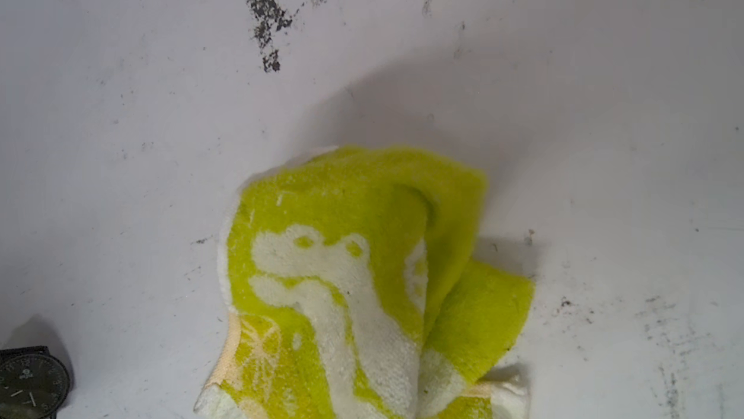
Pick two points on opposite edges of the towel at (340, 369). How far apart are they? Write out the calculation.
Actual size ≈ 16.2 cm
Endpoints: (222, 352), (527, 398)
Size in the image = √((527 - 222)² + (398 - 352)²) = 308 px
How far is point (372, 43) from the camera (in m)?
0.222
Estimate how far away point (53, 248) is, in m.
0.270
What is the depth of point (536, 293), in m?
0.197
